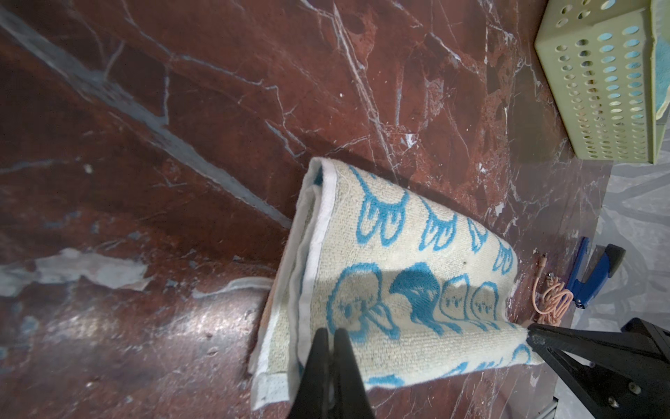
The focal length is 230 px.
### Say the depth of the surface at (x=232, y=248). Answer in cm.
11.6

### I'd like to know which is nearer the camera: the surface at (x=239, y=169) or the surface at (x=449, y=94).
surface at (x=239, y=169)

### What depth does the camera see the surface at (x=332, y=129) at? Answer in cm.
13.8

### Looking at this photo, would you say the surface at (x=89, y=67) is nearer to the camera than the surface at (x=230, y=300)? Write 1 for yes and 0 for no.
1

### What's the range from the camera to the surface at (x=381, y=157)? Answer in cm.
16.2

